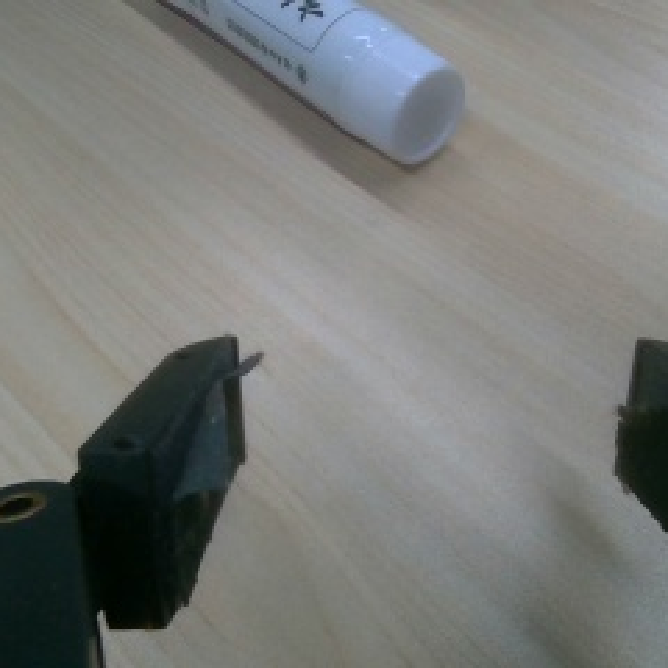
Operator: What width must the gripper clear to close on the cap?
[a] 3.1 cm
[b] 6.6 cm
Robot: a
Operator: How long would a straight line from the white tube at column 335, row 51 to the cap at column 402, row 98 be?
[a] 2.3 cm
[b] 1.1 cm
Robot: a
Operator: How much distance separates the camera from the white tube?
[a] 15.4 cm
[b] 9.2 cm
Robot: a
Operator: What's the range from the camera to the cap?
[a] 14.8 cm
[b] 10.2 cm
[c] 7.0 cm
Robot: a
